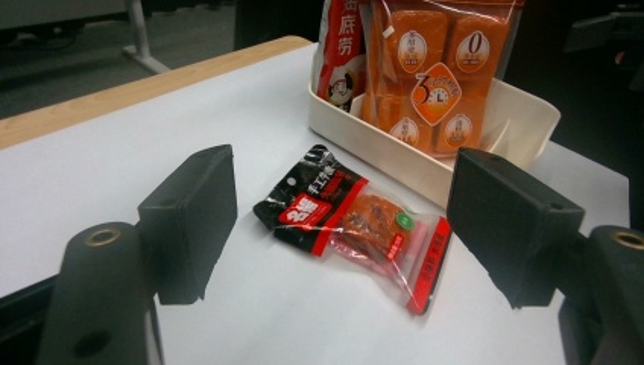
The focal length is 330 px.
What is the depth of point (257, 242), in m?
0.265
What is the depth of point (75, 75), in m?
1.525
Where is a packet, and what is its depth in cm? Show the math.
Position in the image: (322, 210)
Opposite edges: (281, 180), (438, 273)
Size in pixels = √((438 - 281)² + (273 - 180)²) = 182 px
Actual size ≈ 15.4 cm
Depth = focal length · actual size / size in pixels = 330 · 15.4 / 182 = 27.9 cm
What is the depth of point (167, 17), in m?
2.163
